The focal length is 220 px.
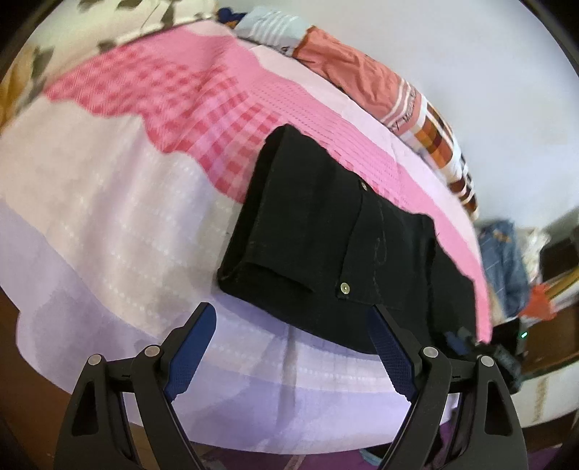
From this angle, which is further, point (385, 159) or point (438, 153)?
point (438, 153)

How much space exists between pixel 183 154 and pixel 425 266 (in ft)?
1.119

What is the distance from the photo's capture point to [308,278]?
0.158 m

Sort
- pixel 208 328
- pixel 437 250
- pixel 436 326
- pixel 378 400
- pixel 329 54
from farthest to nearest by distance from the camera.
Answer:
pixel 329 54 → pixel 437 250 → pixel 436 326 → pixel 378 400 → pixel 208 328

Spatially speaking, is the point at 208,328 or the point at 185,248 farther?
the point at 185,248

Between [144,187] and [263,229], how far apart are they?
0.342ft

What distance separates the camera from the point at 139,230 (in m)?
0.132

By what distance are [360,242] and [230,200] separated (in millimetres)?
127

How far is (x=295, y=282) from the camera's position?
5.87 inches

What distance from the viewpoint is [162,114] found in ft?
0.567

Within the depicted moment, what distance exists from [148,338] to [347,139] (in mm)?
377

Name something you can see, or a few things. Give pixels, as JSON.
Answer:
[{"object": "purple floor", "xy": [325, 458]}]

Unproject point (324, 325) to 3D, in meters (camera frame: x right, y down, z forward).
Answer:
(0.027, 0.063, 0.163)

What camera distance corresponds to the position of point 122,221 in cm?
12.7

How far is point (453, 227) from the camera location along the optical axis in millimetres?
501

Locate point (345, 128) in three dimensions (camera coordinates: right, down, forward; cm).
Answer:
(9.9, -20.7, 35.2)

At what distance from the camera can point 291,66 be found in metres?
0.364

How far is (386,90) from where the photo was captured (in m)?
0.424
